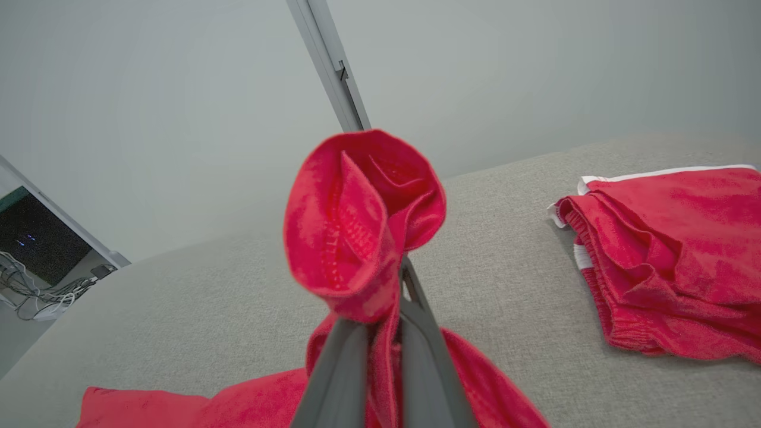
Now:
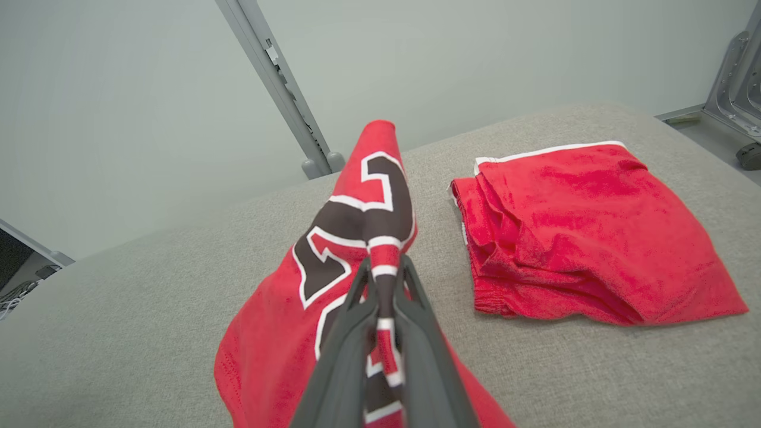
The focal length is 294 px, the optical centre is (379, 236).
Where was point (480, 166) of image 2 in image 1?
[589, 185]
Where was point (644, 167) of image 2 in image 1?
out of view
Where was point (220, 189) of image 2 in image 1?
[274, 202]
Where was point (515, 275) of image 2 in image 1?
[671, 305]
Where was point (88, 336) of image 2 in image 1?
[151, 335]
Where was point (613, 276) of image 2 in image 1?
out of view
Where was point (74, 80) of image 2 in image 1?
[154, 91]
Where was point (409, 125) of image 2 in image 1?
[468, 148]
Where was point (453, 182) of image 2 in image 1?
[566, 199]
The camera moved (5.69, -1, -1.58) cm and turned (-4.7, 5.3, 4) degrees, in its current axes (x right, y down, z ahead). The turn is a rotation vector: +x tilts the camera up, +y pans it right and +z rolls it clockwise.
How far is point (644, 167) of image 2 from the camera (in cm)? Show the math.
In image 1: out of view, so can't triangulate
Estimated depth ≈ 22.3 cm
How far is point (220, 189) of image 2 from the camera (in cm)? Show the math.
In image 1: (274, 202)
Lens distortion: small
With the camera's turn undone = (274, 202) rotated by (4.7, -5.3, -4) degrees = (238, 184)
Disparity in x = 238 - 220 = 18 px
Pixels from centre = 238 - 379 = -141 px
Depth = (focal length · move right - pixels from centre · move ahead) / disparity = (294 · 5.69 - (-141) · (-1.58)) / 18 = (1672.86 - 222.78) / 18 = 1450.08 / 18 = 80.6 cm
